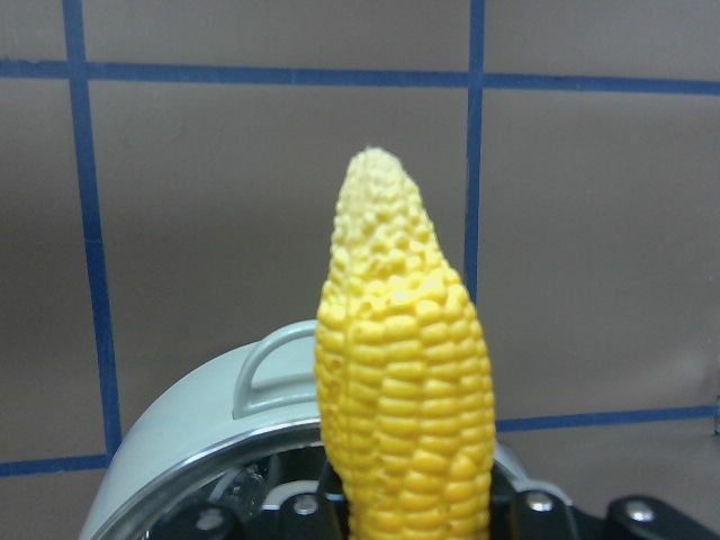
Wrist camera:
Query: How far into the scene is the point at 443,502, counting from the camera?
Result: 11.1 centimeters
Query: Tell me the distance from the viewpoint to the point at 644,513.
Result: 10.4 centimeters
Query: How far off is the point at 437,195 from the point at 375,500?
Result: 25.6 centimeters
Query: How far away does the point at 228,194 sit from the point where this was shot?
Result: 32.2 centimeters
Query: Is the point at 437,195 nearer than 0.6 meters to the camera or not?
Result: yep
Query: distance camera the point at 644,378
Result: 39.6 centimeters
